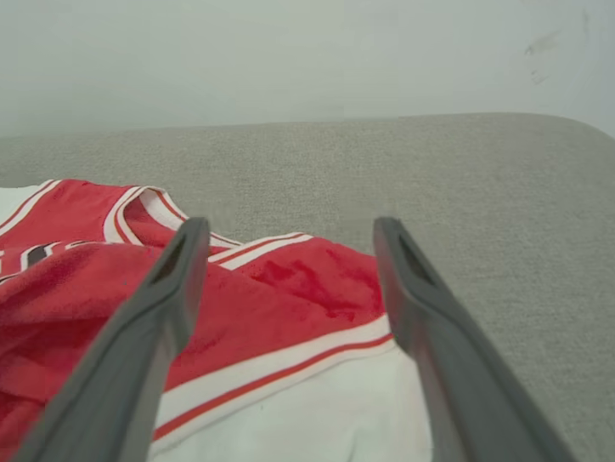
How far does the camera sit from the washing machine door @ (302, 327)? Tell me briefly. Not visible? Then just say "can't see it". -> can't see it
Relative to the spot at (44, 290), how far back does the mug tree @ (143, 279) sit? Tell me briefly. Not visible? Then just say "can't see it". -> can't see it
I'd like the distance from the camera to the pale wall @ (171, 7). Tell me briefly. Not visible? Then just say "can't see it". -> The camera is 50.3 cm from the pale wall @ (171, 7).
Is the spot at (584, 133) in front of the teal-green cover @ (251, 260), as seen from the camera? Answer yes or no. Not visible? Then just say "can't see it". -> can't see it
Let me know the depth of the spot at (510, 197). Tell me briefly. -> Its depth is about 32.3 cm.
